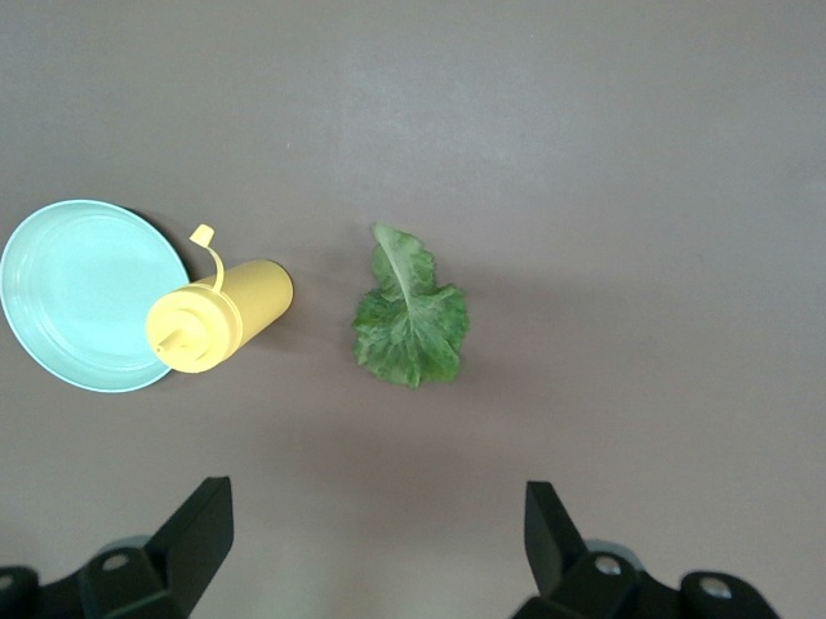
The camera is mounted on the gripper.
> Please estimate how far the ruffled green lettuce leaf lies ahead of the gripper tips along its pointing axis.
Roughly 33.7 centimetres.
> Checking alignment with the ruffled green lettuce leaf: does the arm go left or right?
Right, that's it.
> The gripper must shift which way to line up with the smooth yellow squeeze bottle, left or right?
Pretty sure it's left.
